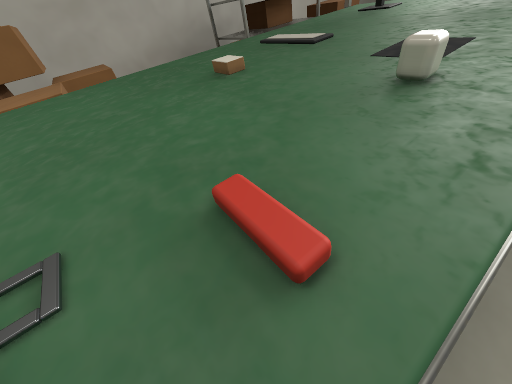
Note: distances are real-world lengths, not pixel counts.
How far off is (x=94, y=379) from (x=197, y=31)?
4.068 meters

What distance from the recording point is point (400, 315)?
19.0cm

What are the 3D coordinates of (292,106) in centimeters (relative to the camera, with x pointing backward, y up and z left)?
(-56.6, 22.4, -9.6)

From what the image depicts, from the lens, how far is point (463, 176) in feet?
0.969

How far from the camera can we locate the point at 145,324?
220 millimetres

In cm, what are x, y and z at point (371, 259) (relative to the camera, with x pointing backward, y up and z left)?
(-23.1, -7.2, -12.3)

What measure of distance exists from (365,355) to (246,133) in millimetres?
431

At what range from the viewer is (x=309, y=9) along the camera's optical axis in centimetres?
357.1

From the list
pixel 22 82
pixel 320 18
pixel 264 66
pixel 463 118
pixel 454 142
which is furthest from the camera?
pixel 22 82

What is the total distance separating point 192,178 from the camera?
0.398 meters

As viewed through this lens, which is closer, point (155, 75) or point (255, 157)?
point (255, 157)

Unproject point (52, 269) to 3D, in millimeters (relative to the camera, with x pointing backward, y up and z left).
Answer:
(-283, -101, 266)

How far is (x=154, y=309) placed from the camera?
0.755 ft

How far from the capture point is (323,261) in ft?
0.733

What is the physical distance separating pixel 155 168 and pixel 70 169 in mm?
236

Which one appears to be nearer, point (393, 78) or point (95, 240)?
point (95, 240)

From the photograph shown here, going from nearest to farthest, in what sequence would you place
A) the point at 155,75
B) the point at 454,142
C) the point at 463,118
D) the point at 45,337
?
the point at 45,337, the point at 454,142, the point at 463,118, the point at 155,75

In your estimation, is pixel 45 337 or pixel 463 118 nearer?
pixel 45 337

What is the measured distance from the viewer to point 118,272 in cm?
27.2

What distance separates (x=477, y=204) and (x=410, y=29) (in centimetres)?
114.7

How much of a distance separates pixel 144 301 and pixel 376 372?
228mm

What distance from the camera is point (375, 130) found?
1.366ft

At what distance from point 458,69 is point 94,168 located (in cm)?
93.9
